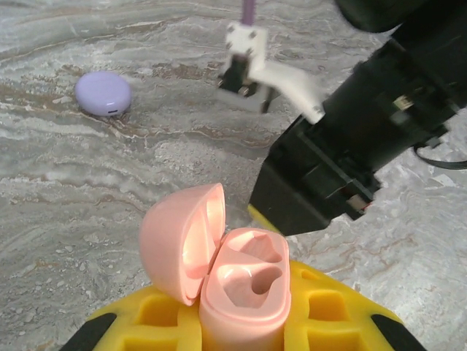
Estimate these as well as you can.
Input: Can you tell whether the closed lilac case at (103, 93) is broader than 31mm?
Output: Yes
Input: Estimate the true distance between the pink charging case at (244, 289) and the closed lilac case at (103, 93). Report lengths in mm. Tell me briefly.
Output: My estimate is 254mm.
Input: The pink charging case at (244, 289) or the closed lilac case at (103, 93), which one's closer? Tell me briefly.
Output: It's the pink charging case.
